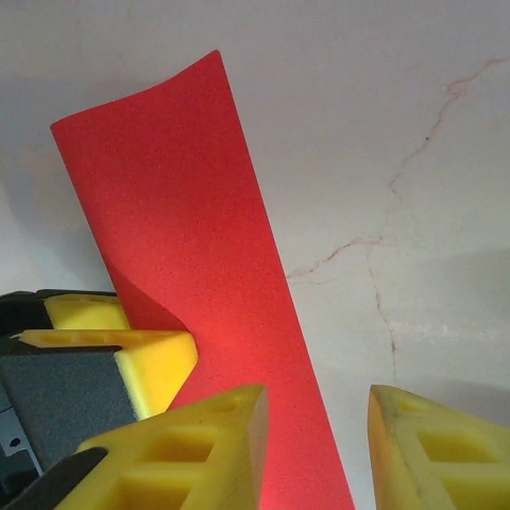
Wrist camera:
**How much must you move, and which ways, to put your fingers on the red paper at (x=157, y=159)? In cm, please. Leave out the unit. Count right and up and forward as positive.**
-6.6, +3.0, +10.1

